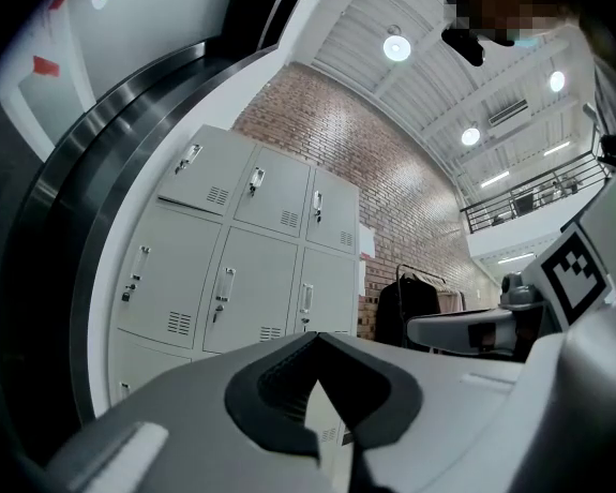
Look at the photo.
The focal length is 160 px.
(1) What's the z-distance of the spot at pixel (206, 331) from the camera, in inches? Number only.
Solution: 16.5
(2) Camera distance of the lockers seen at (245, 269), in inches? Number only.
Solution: 21.0
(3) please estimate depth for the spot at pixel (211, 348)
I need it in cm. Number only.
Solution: 41.0
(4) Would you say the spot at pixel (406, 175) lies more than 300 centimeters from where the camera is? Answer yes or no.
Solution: no
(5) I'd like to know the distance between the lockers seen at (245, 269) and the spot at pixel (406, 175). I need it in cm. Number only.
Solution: 274.4
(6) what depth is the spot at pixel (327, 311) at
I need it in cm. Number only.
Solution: 61.2
